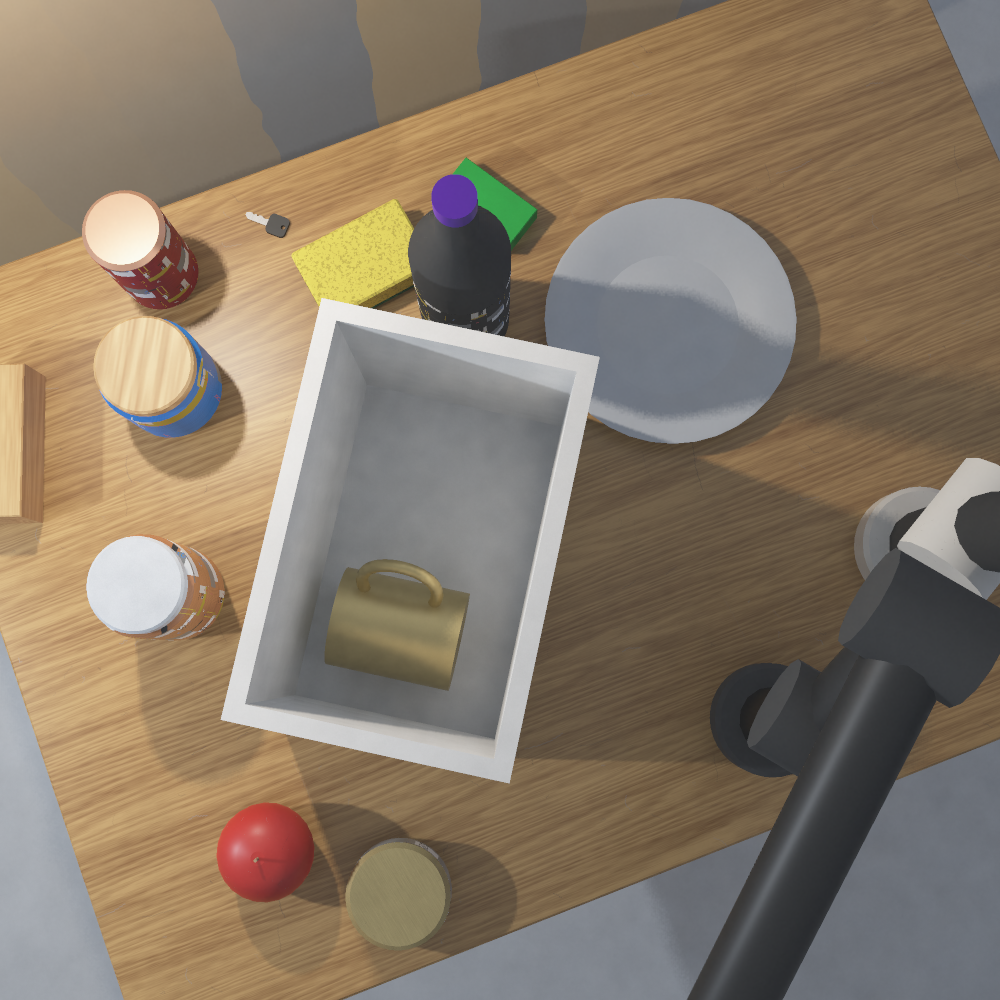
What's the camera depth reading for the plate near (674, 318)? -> 113.3cm
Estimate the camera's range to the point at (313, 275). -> 110.4cm
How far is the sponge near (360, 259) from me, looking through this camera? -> 110.6cm
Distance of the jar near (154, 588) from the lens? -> 97.2cm
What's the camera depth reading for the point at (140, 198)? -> 102.3cm
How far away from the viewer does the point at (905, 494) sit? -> 108.3cm
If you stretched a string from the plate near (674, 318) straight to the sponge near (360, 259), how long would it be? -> 27.7cm
